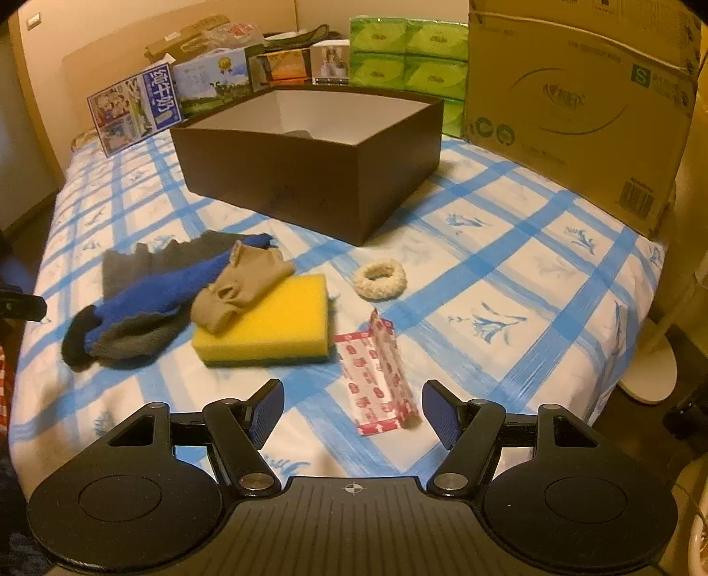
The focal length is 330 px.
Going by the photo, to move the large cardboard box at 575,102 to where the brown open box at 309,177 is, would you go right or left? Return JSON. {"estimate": "left"}
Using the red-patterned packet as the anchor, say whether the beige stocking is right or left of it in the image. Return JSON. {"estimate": "left"}
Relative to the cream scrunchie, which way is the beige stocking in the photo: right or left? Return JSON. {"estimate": "left"}
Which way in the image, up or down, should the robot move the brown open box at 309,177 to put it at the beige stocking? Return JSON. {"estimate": "down"}
